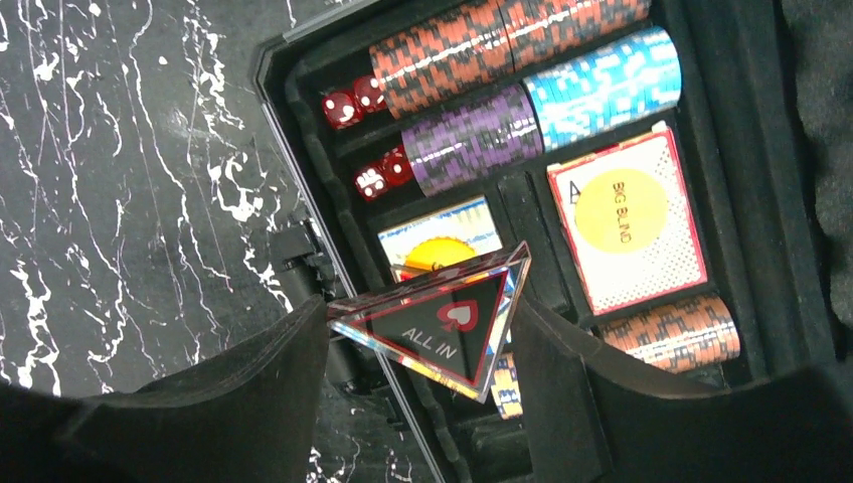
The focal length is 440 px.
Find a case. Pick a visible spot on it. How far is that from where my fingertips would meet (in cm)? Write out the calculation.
Where the fingertips would meet: pixel (421, 301), depth ≈ 14.9 cm
Case: pixel (732, 123), depth ≈ 20.1 cm
Forward = object depth − fingertip depth = 20.1 − 14.9 = 5.2 cm
Right of the fingertips ≈ 14.4 cm
Down from the fingertips ≈ -7.6 cm
Straight-line distance = √(forward² + right² + down²) = √(5.2² + 14.4² + (-7.6)²) = 17.1 cm
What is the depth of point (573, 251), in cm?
24.7
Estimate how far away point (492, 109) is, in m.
0.218
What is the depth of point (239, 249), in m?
0.302
